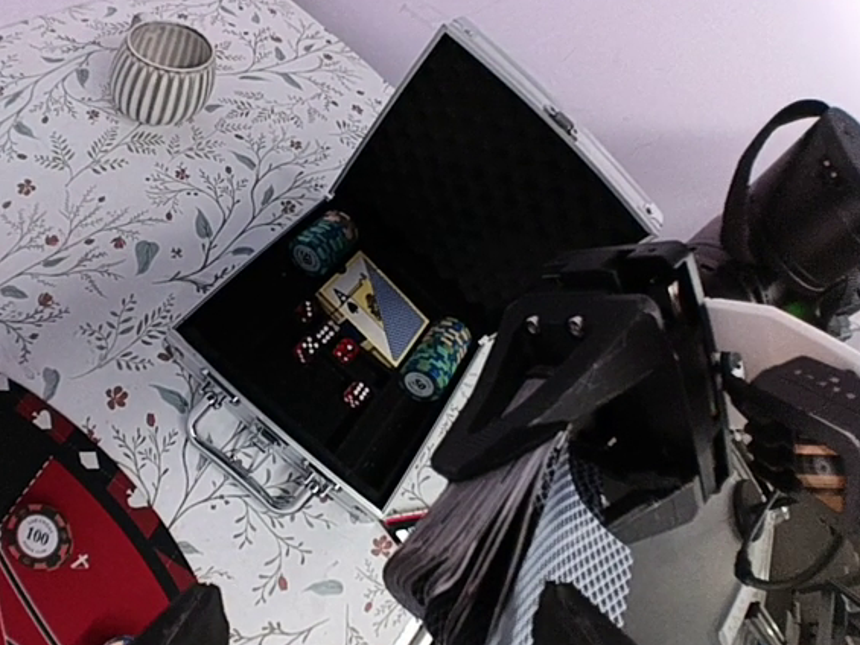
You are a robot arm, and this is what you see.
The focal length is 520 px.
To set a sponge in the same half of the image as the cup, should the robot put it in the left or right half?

Left

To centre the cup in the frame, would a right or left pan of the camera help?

Left

